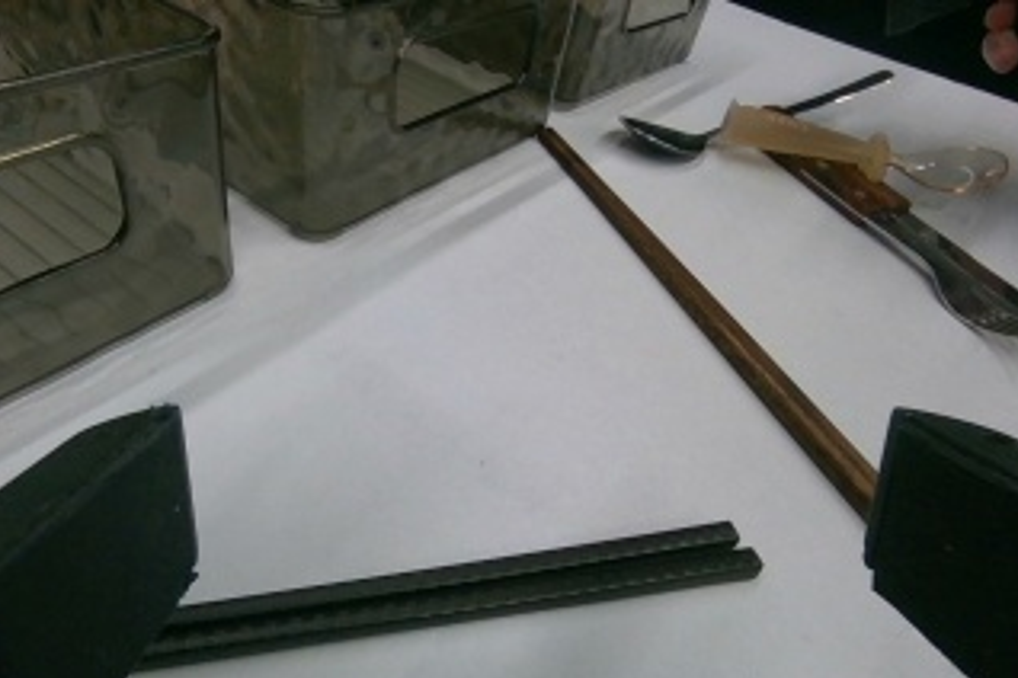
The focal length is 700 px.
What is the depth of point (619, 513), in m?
0.18
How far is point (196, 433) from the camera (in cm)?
17.8
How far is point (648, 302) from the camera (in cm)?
24.8
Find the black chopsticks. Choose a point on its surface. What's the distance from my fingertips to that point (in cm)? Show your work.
Where the fingertips would meet: at (530, 422), depth ≈ 11.2 cm
Black chopsticks: at (462, 583), depth ≈ 15.9 cm
Ahead = object depth − fingertip depth = 15.9 − 11.2 = 4.7 cm
Right of the fingertips ≈ -1.1 cm
Down from the fingertips ≈ 4.0 cm
Straight-line distance = √(ahead² + right² + down²) = √(4.7² + (-1.1)² + 4.0²) = 6.3 cm
